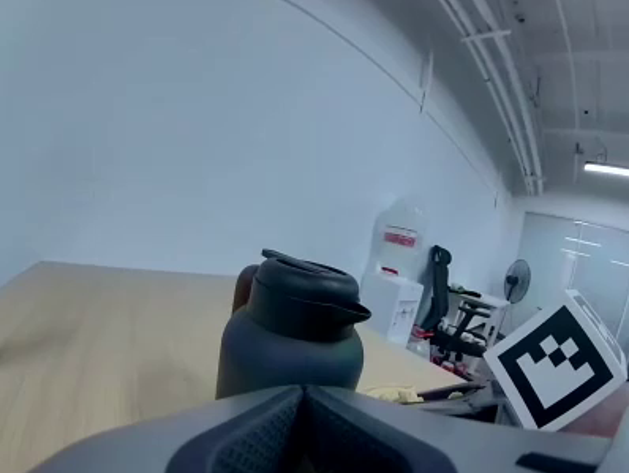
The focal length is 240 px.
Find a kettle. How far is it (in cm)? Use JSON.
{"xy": [291, 331], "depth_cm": 18.6}
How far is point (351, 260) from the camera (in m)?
1.520
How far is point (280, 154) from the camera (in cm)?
109.3
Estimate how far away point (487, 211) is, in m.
2.790
